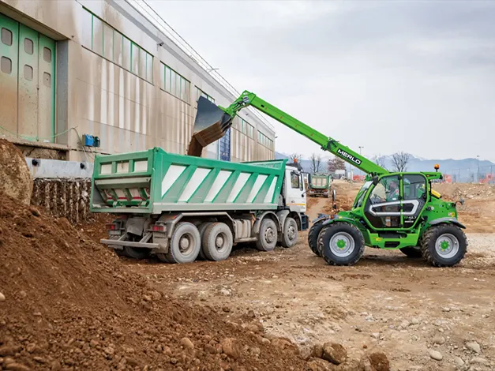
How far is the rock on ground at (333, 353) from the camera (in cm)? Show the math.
Edges: (322, 353), (347, 353)
Physical size ≈ 24.8 cm
Size in pixels = 347 − 322 = 25 px
Focal length ≈ 410 px
Depth = focal length × physical size ÷ size in pixels = 410 × 24.8 ÷ 25 = 406.7 cm
